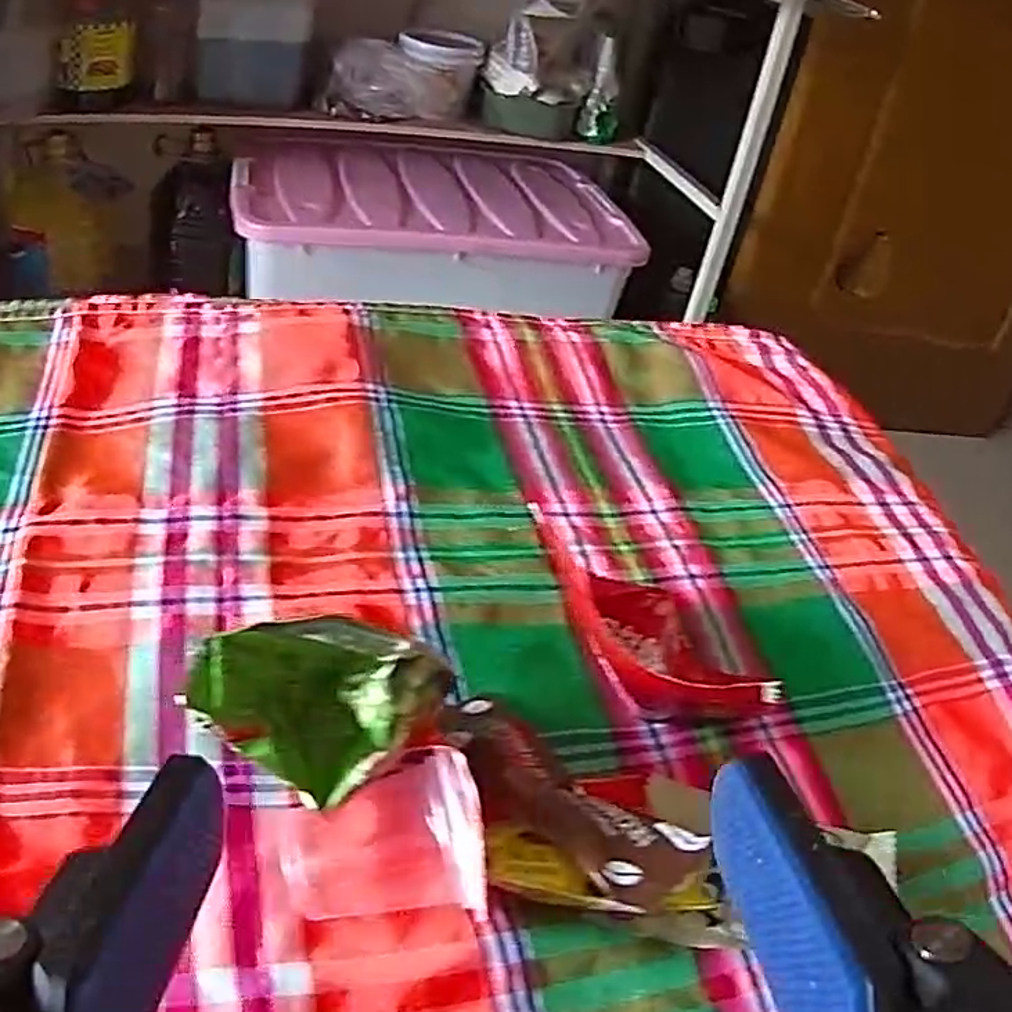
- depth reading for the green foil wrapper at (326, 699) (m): 0.179
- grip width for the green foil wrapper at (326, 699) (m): 0.046
